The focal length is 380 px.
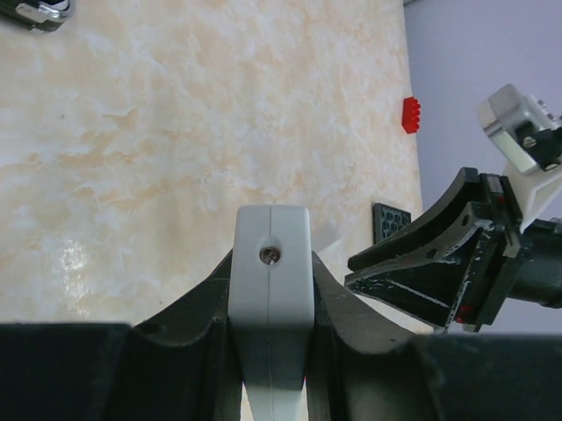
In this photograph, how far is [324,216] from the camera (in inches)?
18.81

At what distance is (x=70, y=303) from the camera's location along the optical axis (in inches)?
9.23

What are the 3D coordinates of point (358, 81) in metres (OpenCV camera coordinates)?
(0.120, -0.201, 0.591)

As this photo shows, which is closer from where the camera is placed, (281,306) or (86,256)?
(281,306)

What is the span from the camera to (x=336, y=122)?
0.524 metres

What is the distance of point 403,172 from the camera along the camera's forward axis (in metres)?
0.707

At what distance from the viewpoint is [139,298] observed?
0.271m

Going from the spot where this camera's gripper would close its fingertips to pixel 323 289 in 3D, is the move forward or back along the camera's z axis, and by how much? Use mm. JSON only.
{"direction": "back", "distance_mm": 49}

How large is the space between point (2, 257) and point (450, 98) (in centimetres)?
82.1

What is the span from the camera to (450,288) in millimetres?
266

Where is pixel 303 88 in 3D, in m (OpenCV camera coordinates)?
(0.027, -0.151, 0.467)

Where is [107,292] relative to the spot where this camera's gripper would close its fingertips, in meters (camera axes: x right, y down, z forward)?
(-0.115, 0.036, 0.105)

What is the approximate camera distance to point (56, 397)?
3.0cm

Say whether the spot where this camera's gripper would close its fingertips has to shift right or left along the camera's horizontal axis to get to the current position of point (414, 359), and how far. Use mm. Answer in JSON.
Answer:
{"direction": "right", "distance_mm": 16}

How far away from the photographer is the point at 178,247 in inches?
11.89

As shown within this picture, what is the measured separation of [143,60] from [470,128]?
0.687 meters

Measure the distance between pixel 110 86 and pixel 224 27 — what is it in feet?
0.490

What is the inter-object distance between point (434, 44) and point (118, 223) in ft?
2.630

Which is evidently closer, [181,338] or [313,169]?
[181,338]

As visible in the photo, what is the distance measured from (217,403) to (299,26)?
48.4 centimetres

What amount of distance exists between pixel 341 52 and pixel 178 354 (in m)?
0.574

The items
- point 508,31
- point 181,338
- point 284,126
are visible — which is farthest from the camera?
point 508,31

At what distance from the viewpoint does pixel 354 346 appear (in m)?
0.059

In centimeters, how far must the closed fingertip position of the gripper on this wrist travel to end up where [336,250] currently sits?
35.4

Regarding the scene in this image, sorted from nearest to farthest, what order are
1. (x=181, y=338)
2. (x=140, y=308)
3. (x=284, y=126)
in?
1. (x=181, y=338)
2. (x=140, y=308)
3. (x=284, y=126)

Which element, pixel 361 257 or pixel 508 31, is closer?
pixel 361 257

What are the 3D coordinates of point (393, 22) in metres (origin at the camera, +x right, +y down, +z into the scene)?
(0.222, -0.371, 0.747)
